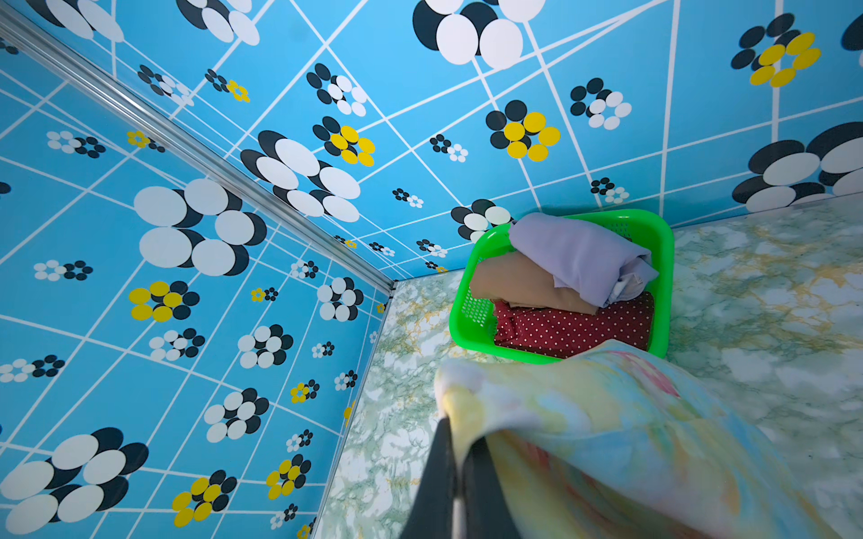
Prompt: will need to grip the lilac garment at 594,262, how wide is it
Response: Looks like 102mm.

Prompt: What depth would a depth sensor at the camera report for the red dotted garment at 549,332?
Response: It's about 497mm away.

Prompt: Roughly how long would you say the lilac garment at 594,262 is?
Response: It's about 232mm long.

